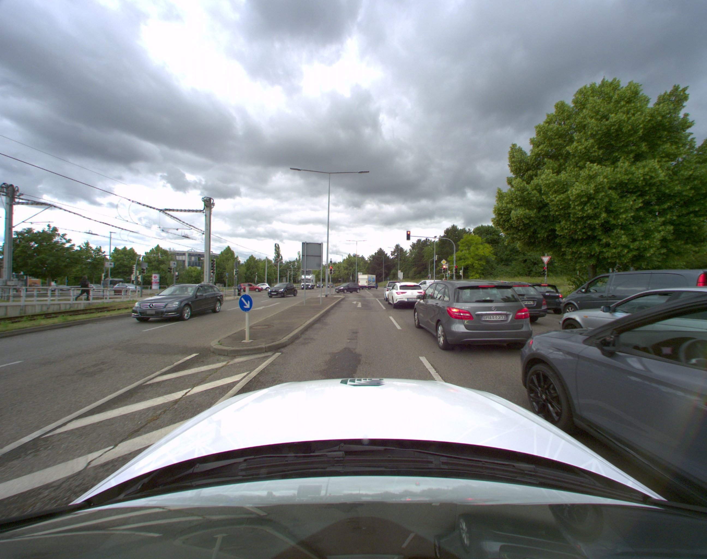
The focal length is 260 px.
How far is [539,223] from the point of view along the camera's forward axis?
49.2ft

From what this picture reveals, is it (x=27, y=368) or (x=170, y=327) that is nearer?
(x=27, y=368)

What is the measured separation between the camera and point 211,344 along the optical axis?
5941mm

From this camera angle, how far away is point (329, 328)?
8.60 m

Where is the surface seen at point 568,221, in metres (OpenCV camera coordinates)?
(10.58, -2.80, 13.36)

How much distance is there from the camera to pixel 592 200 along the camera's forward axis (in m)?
12.2

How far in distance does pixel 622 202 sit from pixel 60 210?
36.0 metres

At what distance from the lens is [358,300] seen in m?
21.1

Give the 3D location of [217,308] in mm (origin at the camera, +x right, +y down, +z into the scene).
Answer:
(-7124, 1521, 13377)

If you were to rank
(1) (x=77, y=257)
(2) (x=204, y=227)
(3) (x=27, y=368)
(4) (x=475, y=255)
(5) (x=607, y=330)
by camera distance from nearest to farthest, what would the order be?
(5) (x=607, y=330) → (3) (x=27, y=368) → (2) (x=204, y=227) → (1) (x=77, y=257) → (4) (x=475, y=255)

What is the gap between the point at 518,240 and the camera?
16.4 meters

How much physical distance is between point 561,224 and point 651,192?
3.64 m

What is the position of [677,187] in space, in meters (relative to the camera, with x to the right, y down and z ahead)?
(14.48, -4.03, 11.98)

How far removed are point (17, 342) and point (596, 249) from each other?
2162 cm

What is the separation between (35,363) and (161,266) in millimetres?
72241

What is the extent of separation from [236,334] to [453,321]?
5.24m

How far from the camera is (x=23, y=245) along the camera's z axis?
25.6m

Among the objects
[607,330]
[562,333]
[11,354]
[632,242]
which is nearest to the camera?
[607,330]

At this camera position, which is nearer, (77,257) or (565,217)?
(565,217)

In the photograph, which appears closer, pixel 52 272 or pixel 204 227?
pixel 204 227

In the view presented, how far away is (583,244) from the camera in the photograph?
13.7 meters

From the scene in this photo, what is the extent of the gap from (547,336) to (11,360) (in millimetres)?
9209

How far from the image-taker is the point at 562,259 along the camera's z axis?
18.7 metres
